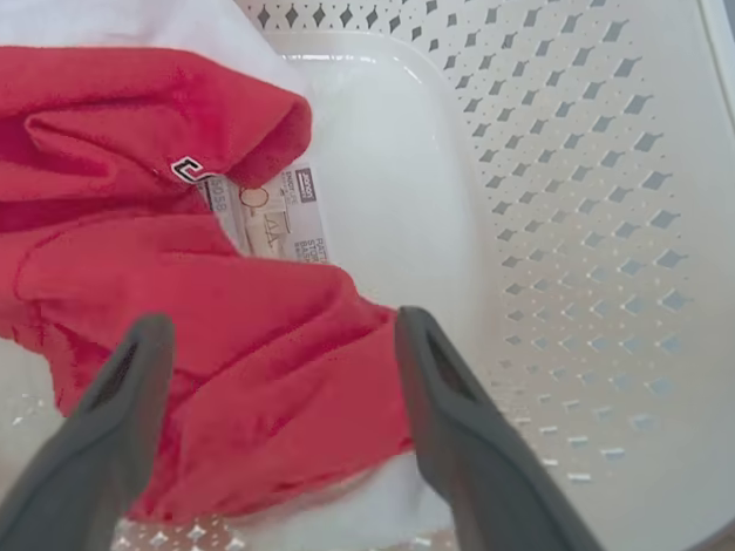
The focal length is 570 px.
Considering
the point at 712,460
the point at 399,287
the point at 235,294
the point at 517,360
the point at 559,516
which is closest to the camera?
the point at 559,516

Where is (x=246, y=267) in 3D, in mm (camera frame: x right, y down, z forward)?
(-39, -2, 183)

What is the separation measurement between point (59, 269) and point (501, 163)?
179mm

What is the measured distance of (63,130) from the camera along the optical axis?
18.2 cm

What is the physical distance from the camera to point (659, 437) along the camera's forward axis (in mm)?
166

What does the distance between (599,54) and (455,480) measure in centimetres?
17.2

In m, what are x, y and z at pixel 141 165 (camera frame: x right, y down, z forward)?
(-0.081, -0.039, 0.199)

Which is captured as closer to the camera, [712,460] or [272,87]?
[712,460]

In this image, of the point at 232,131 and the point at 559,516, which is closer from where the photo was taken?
the point at 559,516

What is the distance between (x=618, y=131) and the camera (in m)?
0.20

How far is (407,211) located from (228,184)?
89mm

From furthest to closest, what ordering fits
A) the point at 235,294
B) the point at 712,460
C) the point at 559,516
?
1. the point at 235,294
2. the point at 712,460
3. the point at 559,516

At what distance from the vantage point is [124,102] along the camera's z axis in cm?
19.1

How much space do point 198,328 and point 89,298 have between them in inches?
1.51

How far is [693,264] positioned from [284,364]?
0.408 feet

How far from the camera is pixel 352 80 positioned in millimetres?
285

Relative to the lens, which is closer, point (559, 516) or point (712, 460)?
point (559, 516)

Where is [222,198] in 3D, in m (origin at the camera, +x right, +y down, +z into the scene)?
(-0.062, -0.033, 0.242)

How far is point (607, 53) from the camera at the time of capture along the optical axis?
0.20 m

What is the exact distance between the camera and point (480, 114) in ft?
0.84

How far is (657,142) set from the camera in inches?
7.37

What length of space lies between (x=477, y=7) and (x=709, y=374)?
15.8 centimetres

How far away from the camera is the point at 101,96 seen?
0.601 feet
